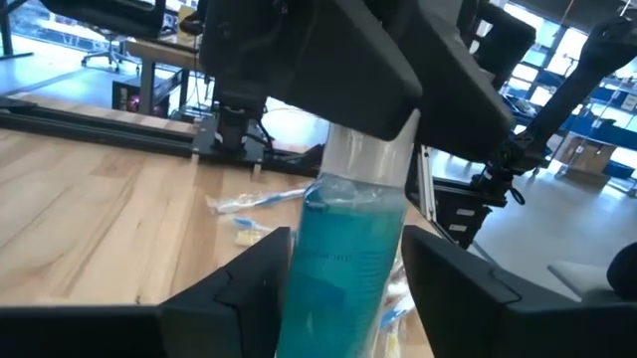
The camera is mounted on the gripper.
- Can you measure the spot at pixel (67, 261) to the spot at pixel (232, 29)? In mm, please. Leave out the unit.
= 309
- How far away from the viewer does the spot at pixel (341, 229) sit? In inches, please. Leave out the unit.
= 3.2
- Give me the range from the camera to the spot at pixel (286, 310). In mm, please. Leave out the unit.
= 90
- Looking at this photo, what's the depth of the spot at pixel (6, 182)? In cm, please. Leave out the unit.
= 37.3
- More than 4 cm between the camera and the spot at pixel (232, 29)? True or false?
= true
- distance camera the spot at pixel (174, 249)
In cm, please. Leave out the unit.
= 34.8
